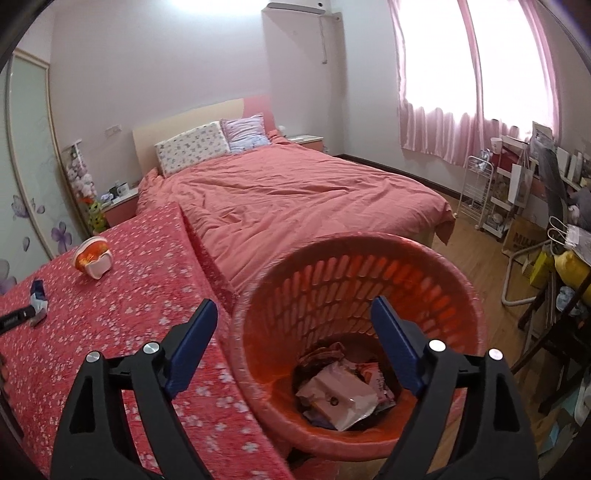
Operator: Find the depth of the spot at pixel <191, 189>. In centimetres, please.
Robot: 134.7
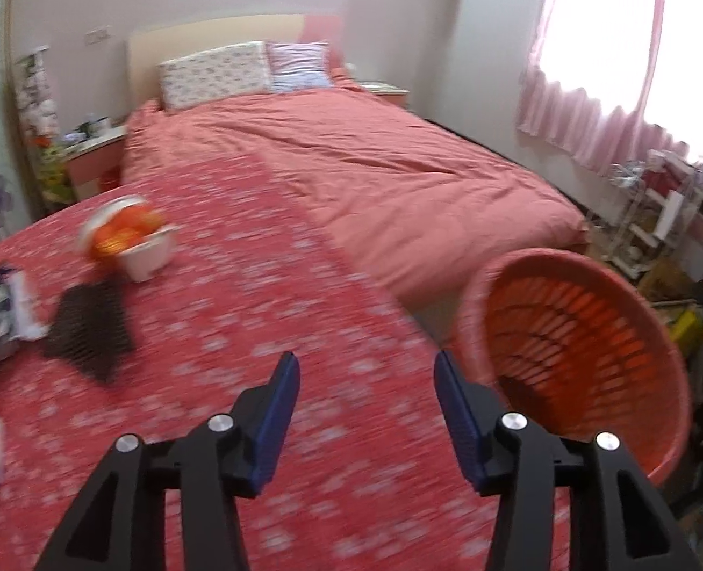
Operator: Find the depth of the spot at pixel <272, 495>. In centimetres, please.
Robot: 13.9
